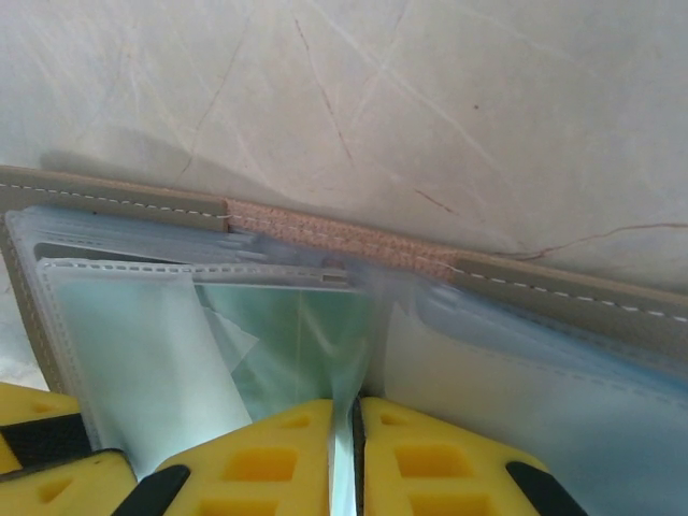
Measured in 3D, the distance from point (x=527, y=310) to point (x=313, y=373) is forty millimetres.
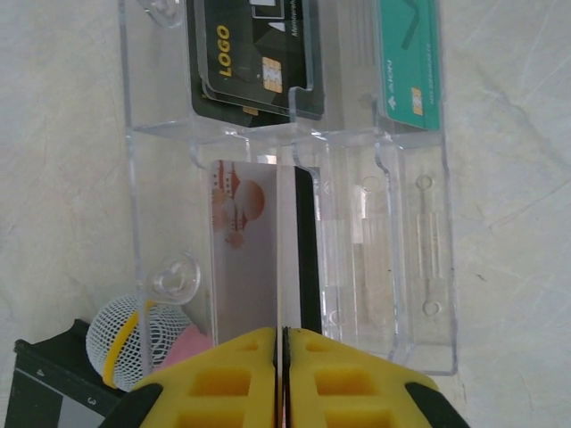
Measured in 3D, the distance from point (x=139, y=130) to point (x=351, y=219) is one hundred forty-six millimetres.
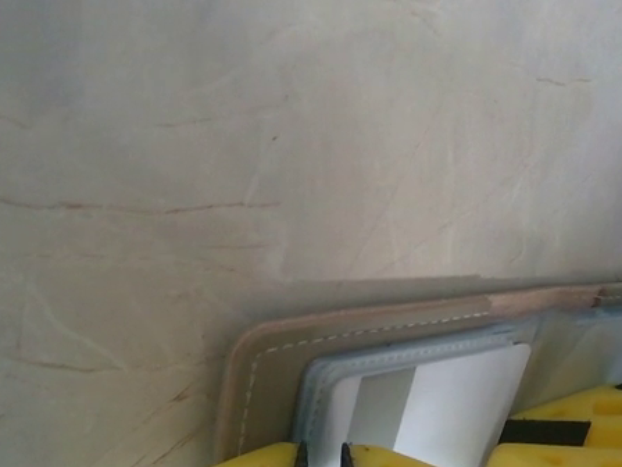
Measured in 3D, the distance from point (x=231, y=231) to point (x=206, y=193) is seven millimetres.
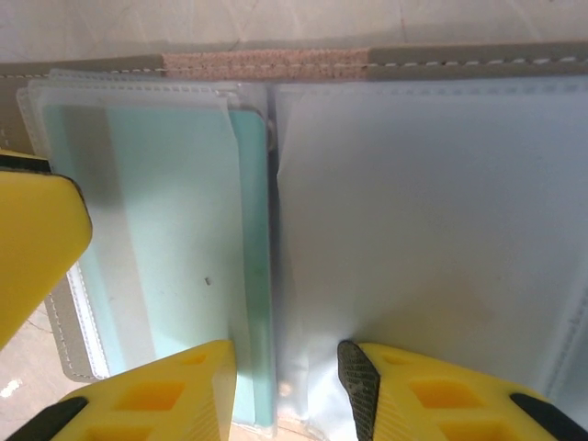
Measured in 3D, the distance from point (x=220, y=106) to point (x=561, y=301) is seventy-five millimetres.
